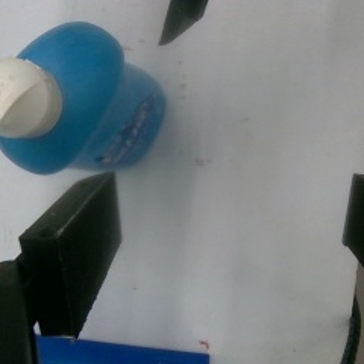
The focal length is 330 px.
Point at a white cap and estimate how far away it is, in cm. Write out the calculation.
Location: (13, 97)
Endpoints: (5, 137), (26, 61)
Size in pixels = √((26 - 5)² + (137 - 61)²) = 79 px
True size ≈ 3.2 cm
Depth = focal length · true size / size in pixels = 330 · 3.2 / 79 = 13.4 cm
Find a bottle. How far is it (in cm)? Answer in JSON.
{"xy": [84, 107], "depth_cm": 15.5}
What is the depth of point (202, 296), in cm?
33.3
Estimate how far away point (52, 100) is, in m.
0.139
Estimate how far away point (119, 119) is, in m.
0.192
